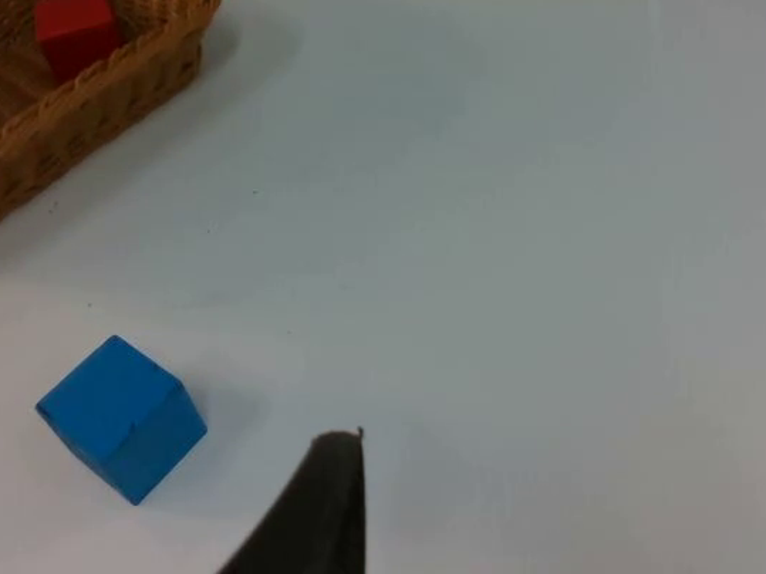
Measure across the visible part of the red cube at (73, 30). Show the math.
Real span ~ 5.2 cm
Opposite edges: (40, 47), (112, 11)
Span in pixels = sqrt((112 - 40)**2 + (47 - 11)**2) = 80 px
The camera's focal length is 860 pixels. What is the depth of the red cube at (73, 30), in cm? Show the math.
Depth = focal length * real span / span in pixels = 860 * 5.2 / 80 = 55.9 cm
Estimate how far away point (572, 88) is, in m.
0.585
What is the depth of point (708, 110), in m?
0.561
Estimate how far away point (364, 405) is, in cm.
44.2
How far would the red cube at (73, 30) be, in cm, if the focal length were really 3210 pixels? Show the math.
Depth = focal length * real span / span in pixels = 3210 * 5.2 / 80 = 208.7 cm
